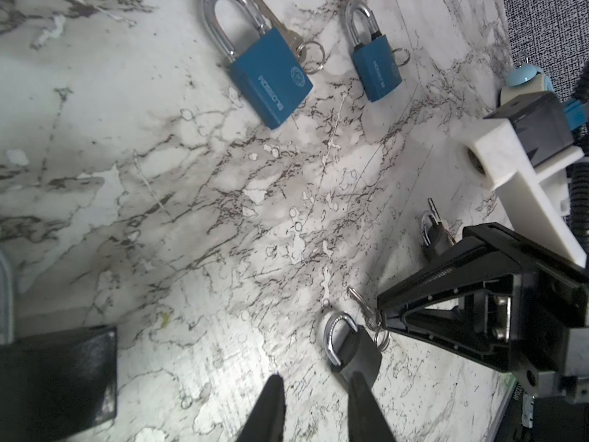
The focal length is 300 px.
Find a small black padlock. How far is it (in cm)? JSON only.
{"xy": [356, 354], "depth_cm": 17.9}
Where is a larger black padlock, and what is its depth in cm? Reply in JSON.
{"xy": [46, 384], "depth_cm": 9.2}
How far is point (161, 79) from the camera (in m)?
0.13
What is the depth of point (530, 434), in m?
0.37
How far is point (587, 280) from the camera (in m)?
0.15
